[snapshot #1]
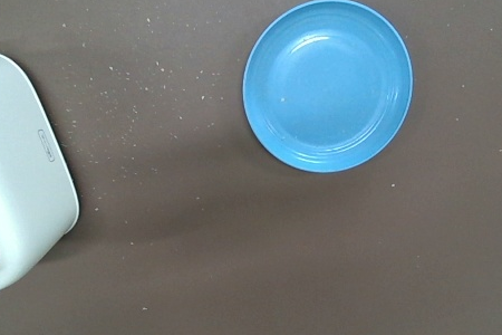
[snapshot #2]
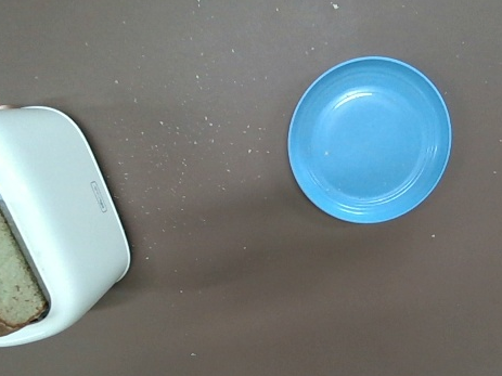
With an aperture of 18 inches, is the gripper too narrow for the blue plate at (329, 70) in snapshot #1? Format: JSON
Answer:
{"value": false}
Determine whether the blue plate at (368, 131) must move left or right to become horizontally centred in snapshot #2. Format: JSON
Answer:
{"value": "left"}
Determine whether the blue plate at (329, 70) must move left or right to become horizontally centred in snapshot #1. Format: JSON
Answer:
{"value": "left"}
